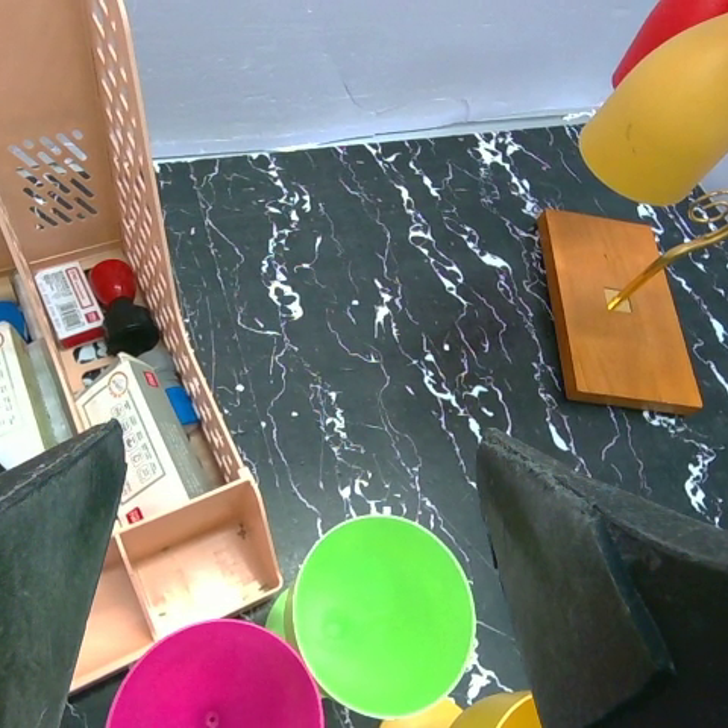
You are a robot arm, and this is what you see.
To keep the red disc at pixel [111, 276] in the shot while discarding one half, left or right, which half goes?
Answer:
Right
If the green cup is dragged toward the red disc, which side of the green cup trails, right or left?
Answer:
Right
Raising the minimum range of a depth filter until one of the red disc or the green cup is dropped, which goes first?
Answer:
The green cup
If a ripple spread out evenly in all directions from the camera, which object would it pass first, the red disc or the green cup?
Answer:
The green cup
